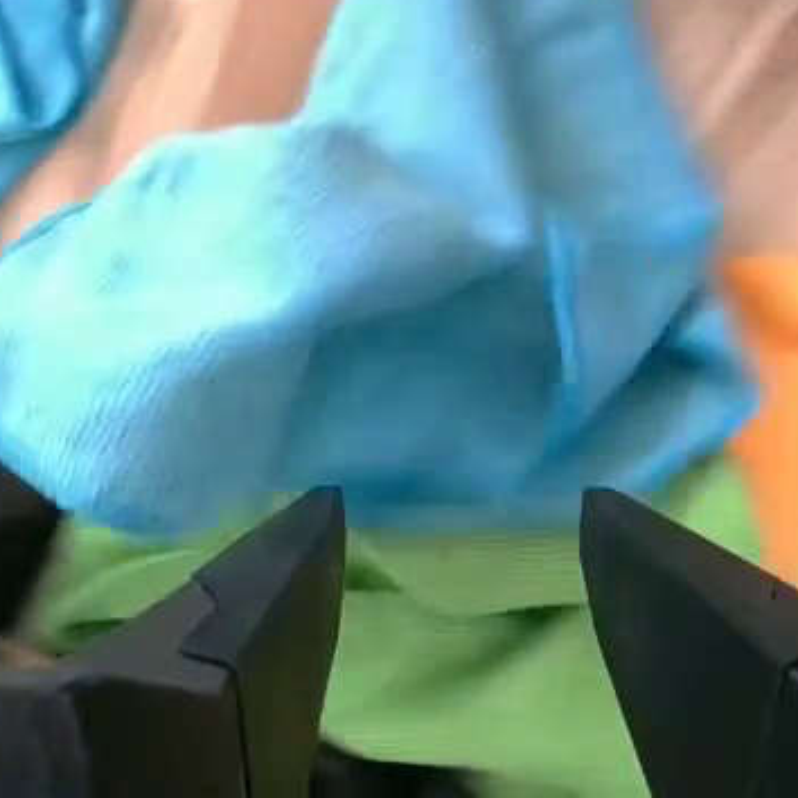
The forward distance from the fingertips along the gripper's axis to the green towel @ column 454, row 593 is 2.7 in.
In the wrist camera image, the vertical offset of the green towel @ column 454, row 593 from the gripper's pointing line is 2.4 in down.
